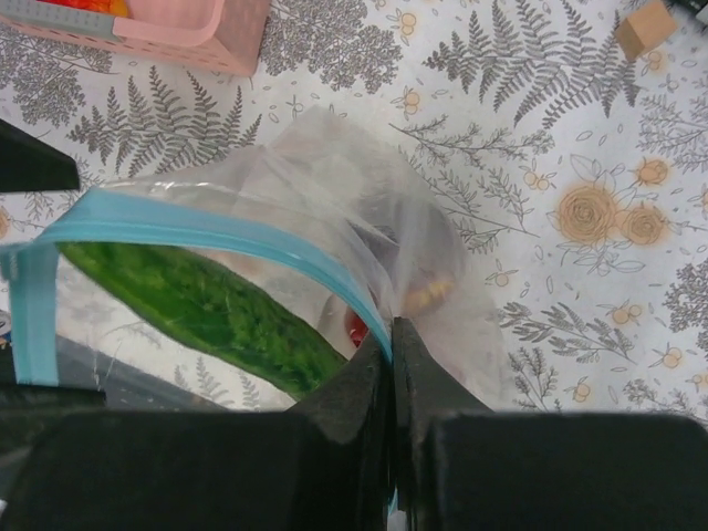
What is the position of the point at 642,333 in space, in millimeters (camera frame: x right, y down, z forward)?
(208, 49, 327)

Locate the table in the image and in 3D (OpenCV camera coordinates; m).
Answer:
[696, 277], at (0.246, 0.008, 0.321)

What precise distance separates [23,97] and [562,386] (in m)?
0.477

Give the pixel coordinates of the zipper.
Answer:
(199, 232)

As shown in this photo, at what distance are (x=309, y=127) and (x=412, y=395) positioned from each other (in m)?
0.312

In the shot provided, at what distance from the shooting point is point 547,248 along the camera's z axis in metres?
0.338

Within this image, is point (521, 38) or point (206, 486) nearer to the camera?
point (206, 486)

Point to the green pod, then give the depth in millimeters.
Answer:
[199, 310], 146 millimeters

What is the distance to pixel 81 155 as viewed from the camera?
0.398 metres

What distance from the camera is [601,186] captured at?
33.3 centimetres

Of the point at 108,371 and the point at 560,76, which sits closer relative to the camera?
the point at 560,76

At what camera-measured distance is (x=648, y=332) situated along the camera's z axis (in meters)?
0.326

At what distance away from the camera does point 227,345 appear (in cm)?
15.4

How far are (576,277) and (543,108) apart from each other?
0.126 metres

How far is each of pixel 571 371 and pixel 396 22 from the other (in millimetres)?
290

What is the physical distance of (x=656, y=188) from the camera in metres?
0.326

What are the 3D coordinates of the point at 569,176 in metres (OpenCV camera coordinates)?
(0.157, -0.065, 0.337)

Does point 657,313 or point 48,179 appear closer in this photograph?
point 48,179

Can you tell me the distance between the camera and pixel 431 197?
352mm

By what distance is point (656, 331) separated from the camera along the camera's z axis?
0.325m
